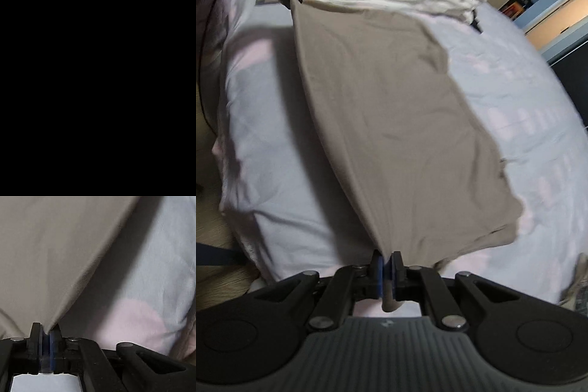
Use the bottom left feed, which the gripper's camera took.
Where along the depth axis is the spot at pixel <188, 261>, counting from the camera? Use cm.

20.1 centimetres

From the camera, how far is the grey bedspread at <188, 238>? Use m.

0.205 metres

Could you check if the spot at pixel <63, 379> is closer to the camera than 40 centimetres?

yes

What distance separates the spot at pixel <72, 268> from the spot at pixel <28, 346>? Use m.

0.100 metres

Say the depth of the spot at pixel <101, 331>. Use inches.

7.8 inches

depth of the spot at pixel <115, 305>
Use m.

0.201 metres

